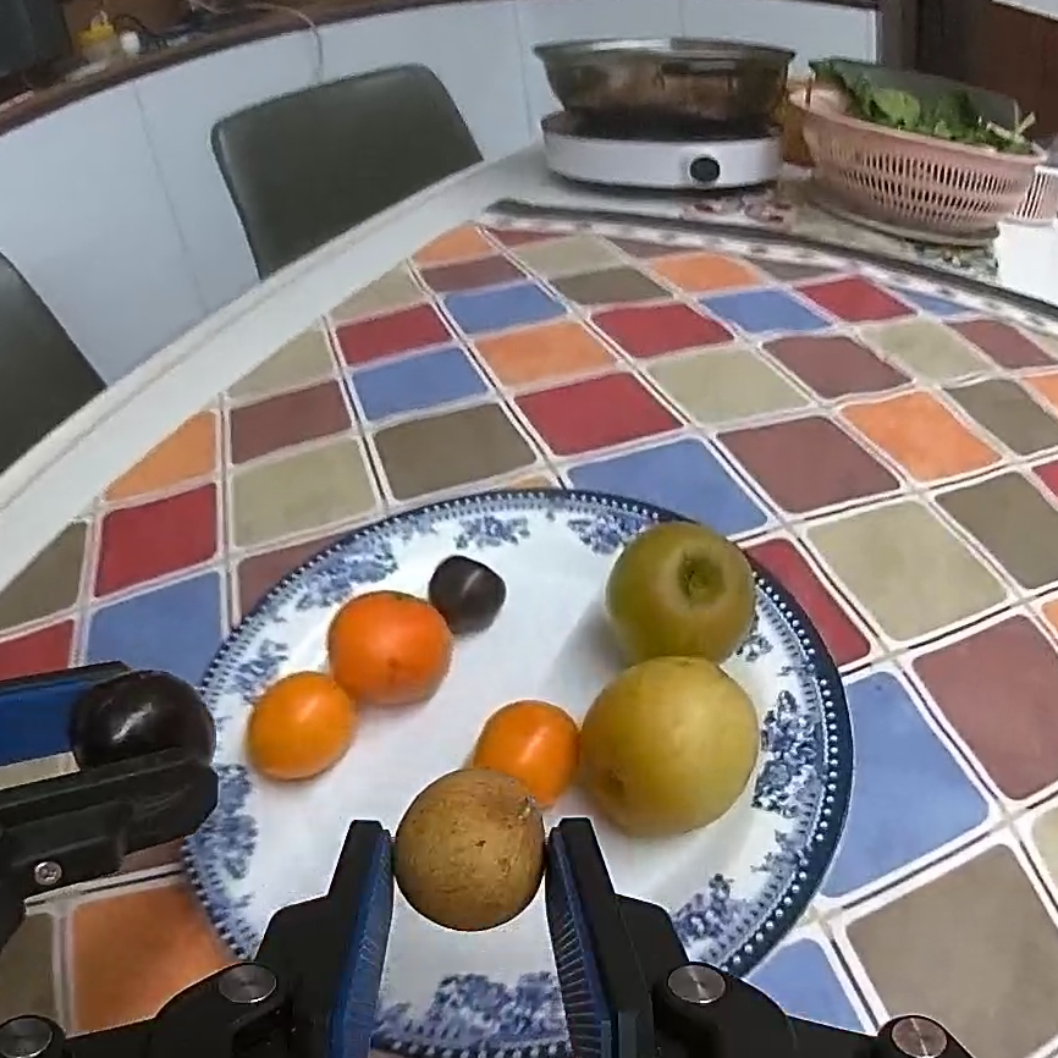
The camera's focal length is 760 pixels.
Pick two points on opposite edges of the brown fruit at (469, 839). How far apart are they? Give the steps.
Real span ~ 2.7 cm
Edges: (469, 767), (469, 931)
Span in pixels = 931 - 767 = 164 px
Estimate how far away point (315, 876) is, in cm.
21.2
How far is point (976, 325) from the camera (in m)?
0.395
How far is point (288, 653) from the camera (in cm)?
26.9
